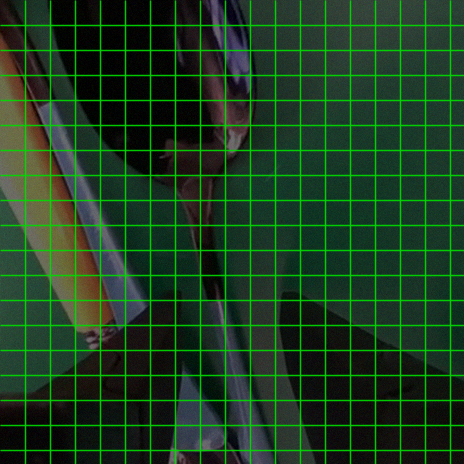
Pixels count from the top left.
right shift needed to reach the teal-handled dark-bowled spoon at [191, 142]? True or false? False.
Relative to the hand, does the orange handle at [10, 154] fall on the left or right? Left.
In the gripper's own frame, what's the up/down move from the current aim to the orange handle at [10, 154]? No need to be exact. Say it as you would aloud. Up four centimetres.
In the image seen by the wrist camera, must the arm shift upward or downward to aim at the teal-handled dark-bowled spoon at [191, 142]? Up.
